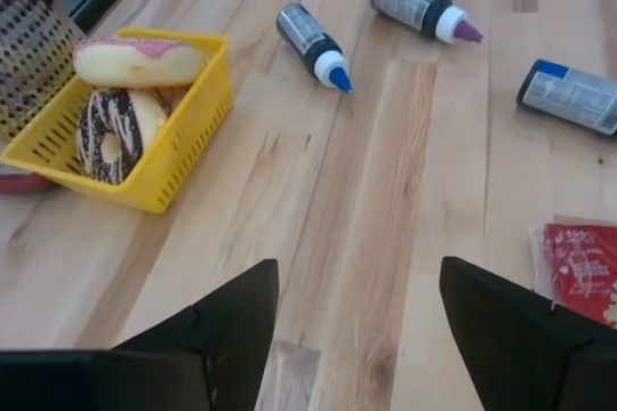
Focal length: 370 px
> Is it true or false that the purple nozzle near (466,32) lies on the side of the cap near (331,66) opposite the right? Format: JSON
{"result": "false"}
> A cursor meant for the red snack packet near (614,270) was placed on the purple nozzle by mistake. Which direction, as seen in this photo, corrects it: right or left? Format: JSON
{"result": "right"}
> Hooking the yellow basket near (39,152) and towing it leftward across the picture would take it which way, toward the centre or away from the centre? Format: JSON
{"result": "away from the centre"}
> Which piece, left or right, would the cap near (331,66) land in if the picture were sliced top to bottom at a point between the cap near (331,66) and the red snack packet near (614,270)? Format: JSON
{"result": "left"}
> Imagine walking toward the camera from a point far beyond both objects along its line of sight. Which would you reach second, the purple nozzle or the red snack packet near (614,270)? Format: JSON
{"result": "the red snack packet"}
